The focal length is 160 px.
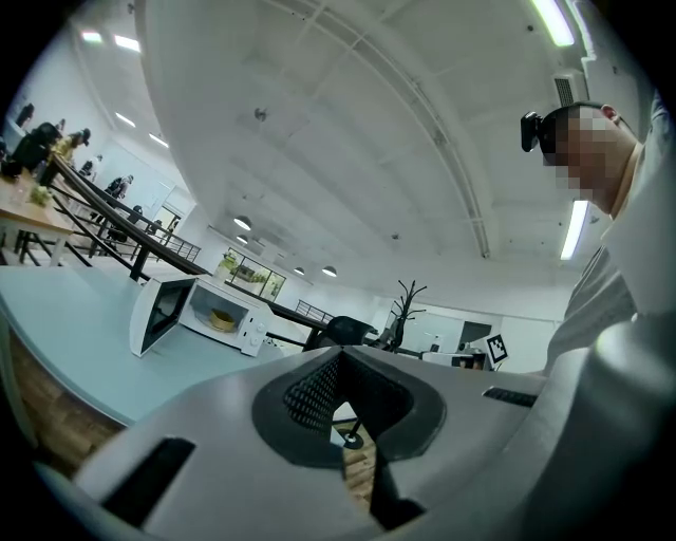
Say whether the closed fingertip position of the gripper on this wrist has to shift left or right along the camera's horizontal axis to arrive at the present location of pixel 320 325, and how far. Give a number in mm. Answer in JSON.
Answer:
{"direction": "left", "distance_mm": 172}

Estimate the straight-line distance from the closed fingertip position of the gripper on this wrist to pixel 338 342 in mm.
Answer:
878

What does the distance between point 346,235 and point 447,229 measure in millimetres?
2851

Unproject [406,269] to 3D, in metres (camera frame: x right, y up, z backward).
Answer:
(1.942, -0.020, -4.466)

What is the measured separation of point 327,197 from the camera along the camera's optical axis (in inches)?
146.88

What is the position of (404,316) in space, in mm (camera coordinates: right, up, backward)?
(624, -458, -1454)

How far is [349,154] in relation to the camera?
8.297ft

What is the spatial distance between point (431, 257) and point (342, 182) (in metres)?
3.033

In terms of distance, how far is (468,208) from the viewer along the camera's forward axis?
2.194m

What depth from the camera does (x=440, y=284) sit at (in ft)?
11.717

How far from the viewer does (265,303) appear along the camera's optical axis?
0.958m

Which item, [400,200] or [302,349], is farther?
[400,200]

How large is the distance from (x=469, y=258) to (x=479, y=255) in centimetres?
24.7

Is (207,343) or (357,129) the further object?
(357,129)

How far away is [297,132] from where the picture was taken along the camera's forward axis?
2.373 metres

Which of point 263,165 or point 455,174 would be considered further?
point 263,165

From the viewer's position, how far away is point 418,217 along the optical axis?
126.01 inches

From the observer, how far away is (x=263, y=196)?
439.7 centimetres

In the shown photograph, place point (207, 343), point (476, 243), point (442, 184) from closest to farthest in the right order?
point (207, 343)
point (442, 184)
point (476, 243)

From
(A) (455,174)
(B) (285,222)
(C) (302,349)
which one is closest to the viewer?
(C) (302,349)

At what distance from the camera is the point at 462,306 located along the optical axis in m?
3.005

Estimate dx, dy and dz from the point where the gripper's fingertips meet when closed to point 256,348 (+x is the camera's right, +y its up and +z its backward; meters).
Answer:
(-0.428, -0.344, -0.593)

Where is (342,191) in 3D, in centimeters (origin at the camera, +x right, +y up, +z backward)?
(7.2, 178.9, -346.5)

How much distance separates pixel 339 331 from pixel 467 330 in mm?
5007

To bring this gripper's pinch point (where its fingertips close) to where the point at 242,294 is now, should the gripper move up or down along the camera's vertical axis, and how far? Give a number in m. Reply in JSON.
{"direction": "down", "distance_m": 0.095}

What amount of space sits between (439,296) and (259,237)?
22.455 ft

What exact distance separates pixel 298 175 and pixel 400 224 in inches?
107.02
